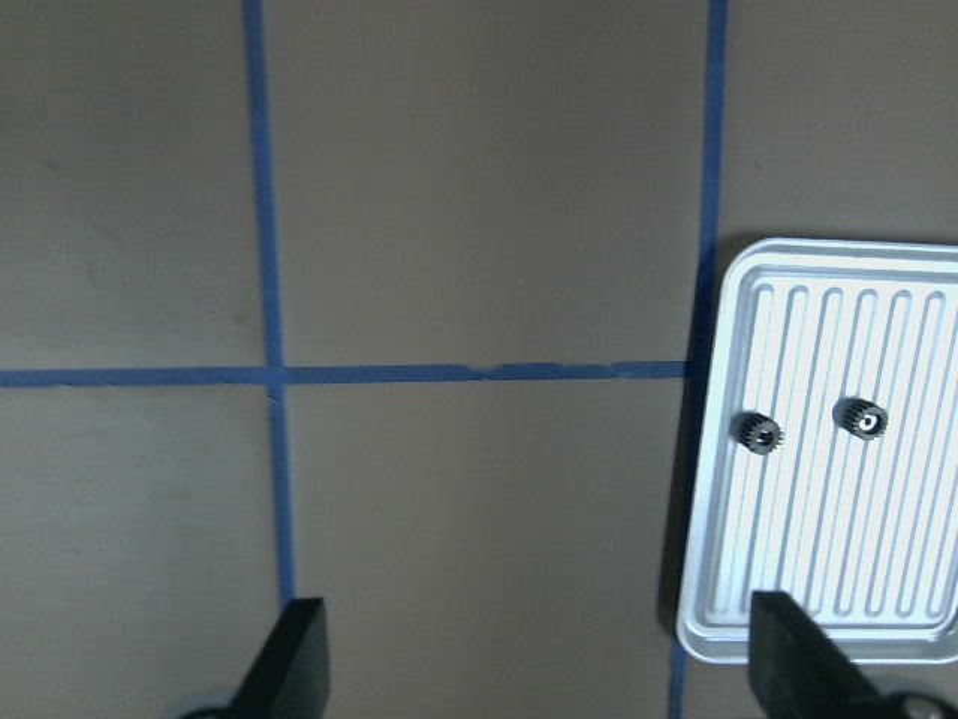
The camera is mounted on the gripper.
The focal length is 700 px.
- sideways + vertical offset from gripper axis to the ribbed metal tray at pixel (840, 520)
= right by 20.6 centimeters, then down by 6.9 centimeters
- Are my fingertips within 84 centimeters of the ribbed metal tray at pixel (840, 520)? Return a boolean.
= true
